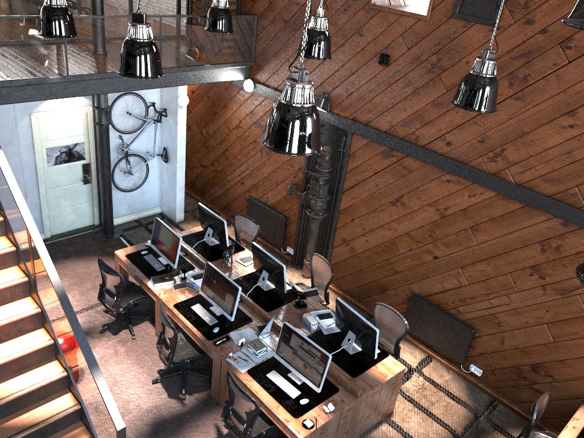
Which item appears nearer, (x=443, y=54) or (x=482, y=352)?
(x=443, y=54)

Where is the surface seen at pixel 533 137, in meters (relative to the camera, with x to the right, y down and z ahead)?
(2.71, -0.92, 5.96)

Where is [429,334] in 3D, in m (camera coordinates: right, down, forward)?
(1.97, 1.65, 7.63)

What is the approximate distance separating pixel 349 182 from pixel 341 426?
11.9 feet

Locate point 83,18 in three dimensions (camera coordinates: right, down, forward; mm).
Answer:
(-2639, -2544, 6748)

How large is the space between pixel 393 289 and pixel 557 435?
2792 mm

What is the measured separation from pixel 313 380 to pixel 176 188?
535 cm

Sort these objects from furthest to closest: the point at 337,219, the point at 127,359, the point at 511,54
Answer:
1. the point at 337,219
2. the point at 127,359
3. the point at 511,54

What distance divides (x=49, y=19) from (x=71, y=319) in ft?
11.7

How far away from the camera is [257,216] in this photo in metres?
9.84

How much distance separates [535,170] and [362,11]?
3.10 metres

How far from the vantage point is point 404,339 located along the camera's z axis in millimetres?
8031

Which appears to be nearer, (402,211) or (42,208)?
(402,211)

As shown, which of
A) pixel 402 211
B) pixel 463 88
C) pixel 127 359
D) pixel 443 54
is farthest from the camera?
pixel 402 211

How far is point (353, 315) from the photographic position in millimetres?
6343

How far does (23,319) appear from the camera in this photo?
207 inches

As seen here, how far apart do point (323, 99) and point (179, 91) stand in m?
2.76

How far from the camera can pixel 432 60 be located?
6608 millimetres

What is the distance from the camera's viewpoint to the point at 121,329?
7.50m

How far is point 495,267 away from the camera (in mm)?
6707

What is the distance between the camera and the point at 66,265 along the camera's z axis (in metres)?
8.68

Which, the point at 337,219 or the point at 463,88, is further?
the point at 337,219

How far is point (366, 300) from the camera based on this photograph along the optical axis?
848cm
